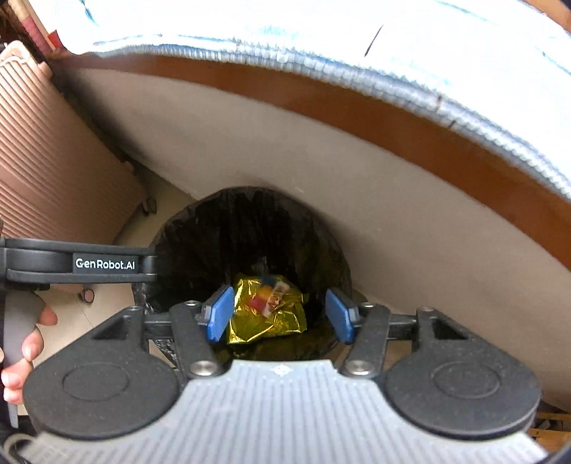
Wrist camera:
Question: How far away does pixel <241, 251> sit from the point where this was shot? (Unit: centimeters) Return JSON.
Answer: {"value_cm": 48.0}

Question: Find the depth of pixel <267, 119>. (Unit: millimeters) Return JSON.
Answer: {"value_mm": 234}

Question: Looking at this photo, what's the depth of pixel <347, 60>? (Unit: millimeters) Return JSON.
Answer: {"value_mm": 107}

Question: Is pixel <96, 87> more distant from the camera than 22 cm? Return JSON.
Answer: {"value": true}

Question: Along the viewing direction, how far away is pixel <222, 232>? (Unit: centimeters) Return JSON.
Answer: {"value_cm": 44.3}

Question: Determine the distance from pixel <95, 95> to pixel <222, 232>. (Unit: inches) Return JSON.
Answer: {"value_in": 19.9}

